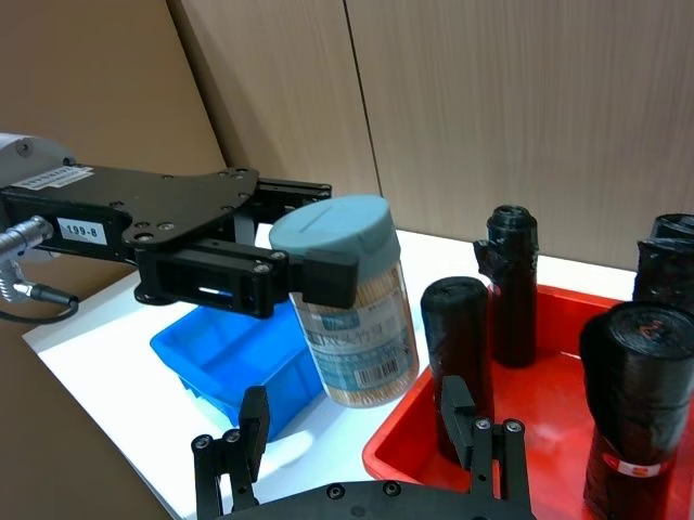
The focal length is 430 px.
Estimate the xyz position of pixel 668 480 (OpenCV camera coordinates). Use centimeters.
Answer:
(18.8, 12.8, 24.6)

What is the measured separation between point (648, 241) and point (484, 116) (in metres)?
0.295

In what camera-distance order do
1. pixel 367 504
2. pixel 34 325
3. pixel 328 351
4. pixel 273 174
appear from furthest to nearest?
pixel 273 174
pixel 34 325
pixel 328 351
pixel 367 504

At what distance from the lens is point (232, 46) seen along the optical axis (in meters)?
0.754

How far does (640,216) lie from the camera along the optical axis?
1.564 ft

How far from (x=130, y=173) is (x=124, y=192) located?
26 mm

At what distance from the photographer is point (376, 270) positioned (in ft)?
0.515

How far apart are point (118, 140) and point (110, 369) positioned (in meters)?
0.423

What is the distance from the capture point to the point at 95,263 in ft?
2.551

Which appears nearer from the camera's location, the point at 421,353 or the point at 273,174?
the point at 421,353

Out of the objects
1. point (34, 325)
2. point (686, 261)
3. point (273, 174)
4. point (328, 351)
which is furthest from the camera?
point (273, 174)

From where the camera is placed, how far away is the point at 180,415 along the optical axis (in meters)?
0.467

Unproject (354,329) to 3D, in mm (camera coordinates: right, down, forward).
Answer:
(3, 27, 164)

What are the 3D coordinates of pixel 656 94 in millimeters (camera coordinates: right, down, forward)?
(303, -162, 411)

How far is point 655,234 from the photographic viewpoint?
11.81 inches

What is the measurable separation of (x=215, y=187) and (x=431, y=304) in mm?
158

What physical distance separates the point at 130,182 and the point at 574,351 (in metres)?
0.408

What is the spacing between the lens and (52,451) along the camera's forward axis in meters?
0.771

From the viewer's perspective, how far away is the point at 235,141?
898 mm

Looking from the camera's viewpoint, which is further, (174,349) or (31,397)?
(31,397)

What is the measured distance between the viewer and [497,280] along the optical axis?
0.378 m

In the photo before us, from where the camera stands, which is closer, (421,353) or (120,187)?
(120,187)

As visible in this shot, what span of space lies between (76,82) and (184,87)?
0.631 ft
